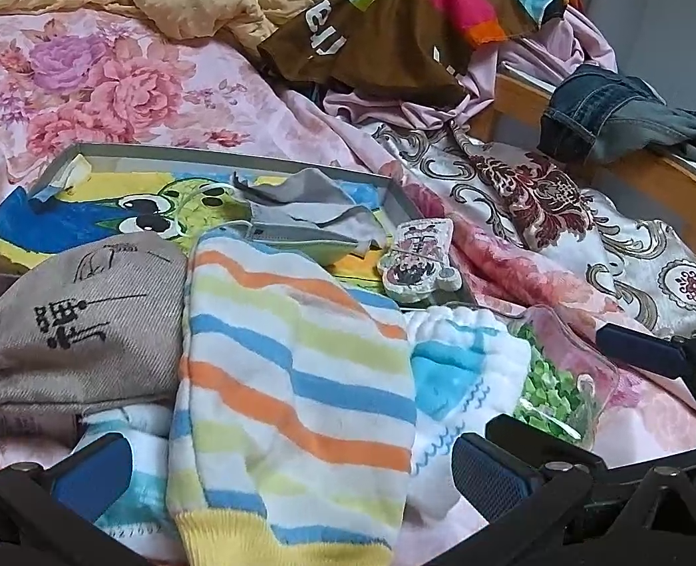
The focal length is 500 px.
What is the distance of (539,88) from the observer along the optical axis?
65.1 centimetres

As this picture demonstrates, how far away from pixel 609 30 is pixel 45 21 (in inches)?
103.45

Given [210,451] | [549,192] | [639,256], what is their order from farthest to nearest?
[549,192] → [639,256] → [210,451]

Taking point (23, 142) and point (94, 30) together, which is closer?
point (23, 142)

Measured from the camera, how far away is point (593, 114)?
0.532 m

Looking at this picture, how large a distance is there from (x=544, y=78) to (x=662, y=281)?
1.331 feet

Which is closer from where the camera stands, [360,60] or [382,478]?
[382,478]

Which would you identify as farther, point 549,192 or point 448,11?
point 448,11

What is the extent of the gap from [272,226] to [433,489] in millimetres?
226

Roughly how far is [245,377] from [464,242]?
1.147 feet

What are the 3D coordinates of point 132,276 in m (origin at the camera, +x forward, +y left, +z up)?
(0.197, 0.091, 0.004)

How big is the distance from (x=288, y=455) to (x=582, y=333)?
0.988 ft

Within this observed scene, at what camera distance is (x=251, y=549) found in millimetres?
142

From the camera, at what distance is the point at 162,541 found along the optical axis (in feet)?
0.518

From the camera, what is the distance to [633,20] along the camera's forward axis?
2222 mm

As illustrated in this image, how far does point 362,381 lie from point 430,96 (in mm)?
545

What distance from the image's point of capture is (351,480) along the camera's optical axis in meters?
0.198

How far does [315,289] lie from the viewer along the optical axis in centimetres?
24.0

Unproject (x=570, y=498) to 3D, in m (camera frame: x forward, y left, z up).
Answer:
(0.079, -0.042, -0.038)

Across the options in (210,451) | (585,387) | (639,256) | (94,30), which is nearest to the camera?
(210,451)

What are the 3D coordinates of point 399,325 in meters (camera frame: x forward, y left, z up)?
(0.256, -0.027, -0.022)

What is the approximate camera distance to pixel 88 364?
175mm

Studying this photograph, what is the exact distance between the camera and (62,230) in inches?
14.40
